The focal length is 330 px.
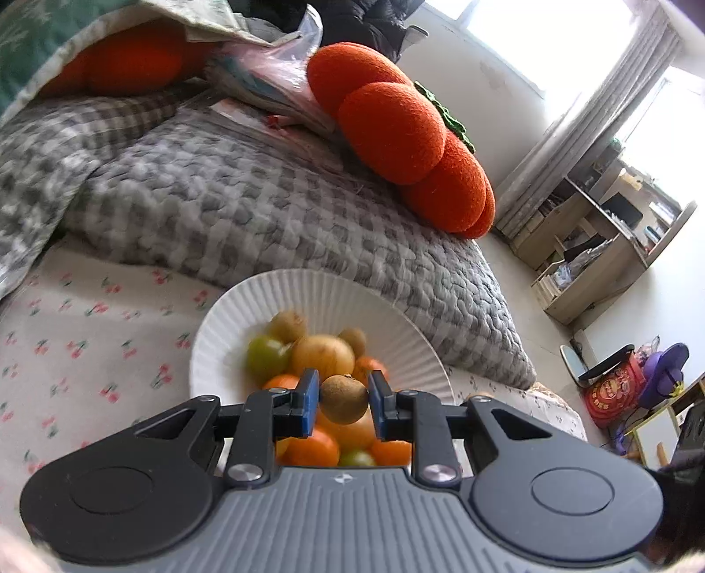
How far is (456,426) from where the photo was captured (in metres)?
0.092

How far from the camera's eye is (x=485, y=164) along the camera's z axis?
79.56 inches

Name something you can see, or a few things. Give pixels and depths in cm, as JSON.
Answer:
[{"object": "small brown fruit", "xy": [344, 399], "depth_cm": 13.9}]

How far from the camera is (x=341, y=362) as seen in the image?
22.5 centimetres

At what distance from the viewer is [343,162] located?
408 mm

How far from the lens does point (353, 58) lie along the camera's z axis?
12.57 inches

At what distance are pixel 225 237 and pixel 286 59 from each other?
36.5 centimetres

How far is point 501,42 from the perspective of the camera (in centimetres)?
146.8

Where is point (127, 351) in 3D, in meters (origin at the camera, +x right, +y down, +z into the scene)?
(-0.156, 0.037, 0.199)

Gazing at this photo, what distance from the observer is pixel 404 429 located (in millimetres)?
98

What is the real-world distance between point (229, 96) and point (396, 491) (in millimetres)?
486

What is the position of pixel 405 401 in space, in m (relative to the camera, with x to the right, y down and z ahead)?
(0.021, 0.034, 0.106)

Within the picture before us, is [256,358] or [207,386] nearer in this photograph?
[207,386]

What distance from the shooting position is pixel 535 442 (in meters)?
0.064

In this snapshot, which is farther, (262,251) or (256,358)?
(262,251)

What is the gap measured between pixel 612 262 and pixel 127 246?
2.140 meters

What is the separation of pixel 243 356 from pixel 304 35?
0.497 m

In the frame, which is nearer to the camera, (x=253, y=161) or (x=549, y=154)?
(x=253, y=161)
